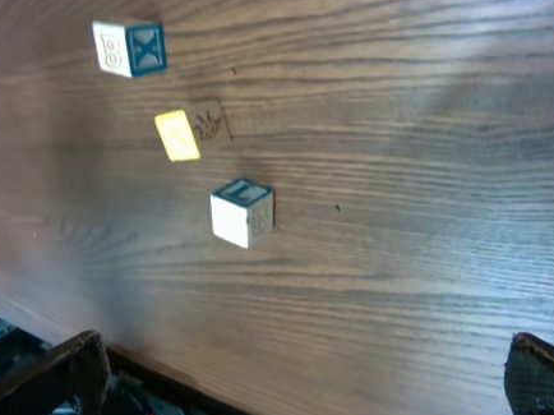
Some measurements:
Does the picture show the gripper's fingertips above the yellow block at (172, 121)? no
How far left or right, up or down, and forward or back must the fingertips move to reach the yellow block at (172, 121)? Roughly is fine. left: 8 centimetres, then up: 1 centimetre, then forward: 18 centimetres
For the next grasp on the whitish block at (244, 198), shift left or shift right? left
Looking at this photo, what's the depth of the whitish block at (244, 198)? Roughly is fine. 26 centimetres
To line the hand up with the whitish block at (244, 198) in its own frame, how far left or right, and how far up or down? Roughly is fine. left: 4 centimetres, then down: 4 centimetres
